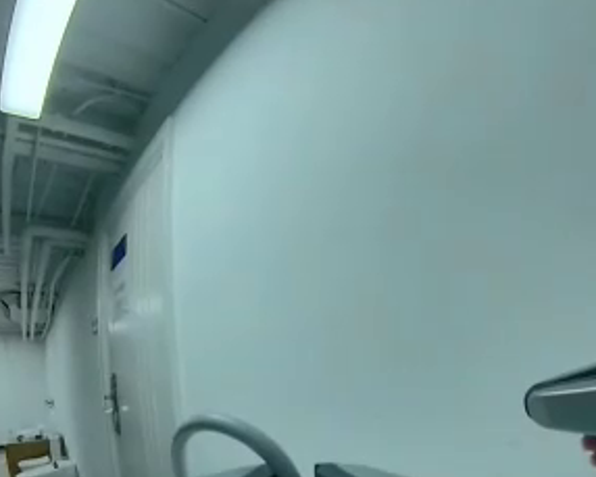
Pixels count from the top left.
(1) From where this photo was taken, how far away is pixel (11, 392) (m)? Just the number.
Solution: 3.03
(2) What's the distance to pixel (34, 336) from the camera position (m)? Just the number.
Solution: 3.56
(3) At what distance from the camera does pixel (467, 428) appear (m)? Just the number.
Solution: 0.34
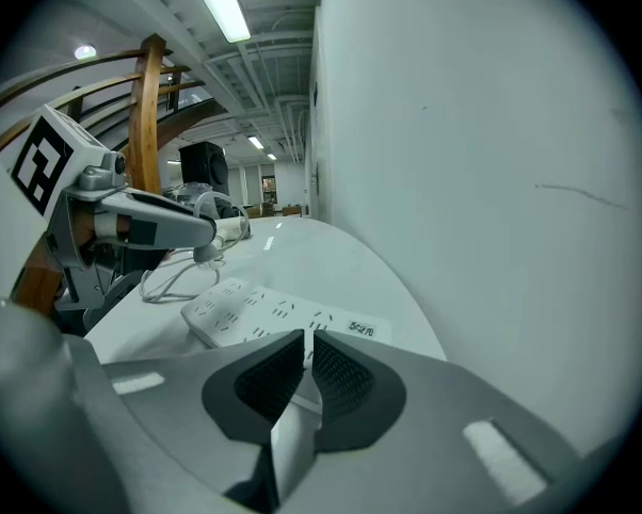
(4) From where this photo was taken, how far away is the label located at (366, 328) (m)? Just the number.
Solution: 0.14
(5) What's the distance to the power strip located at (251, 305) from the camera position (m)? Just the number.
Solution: 0.17
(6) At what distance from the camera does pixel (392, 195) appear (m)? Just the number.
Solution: 0.27
